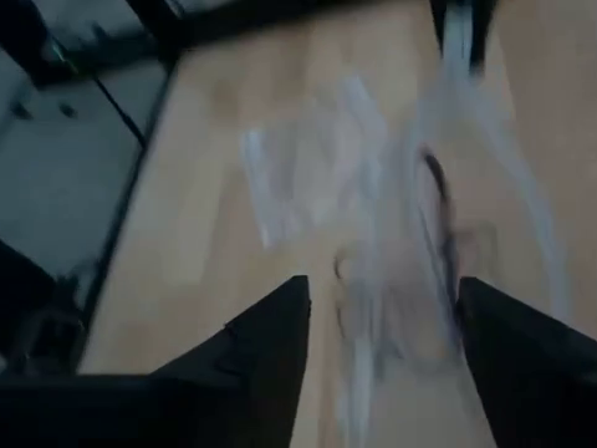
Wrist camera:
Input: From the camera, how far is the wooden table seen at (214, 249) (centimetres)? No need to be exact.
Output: 40 cm.
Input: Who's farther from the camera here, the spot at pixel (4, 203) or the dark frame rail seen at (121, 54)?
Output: The spot at pixel (4, 203).
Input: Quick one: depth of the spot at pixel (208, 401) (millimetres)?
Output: 47 mm.
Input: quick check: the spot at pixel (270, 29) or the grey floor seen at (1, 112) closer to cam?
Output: The spot at pixel (270, 29).
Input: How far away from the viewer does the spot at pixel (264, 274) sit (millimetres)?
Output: 368 mm.
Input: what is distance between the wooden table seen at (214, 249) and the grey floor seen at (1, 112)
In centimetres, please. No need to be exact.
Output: 252 cm.
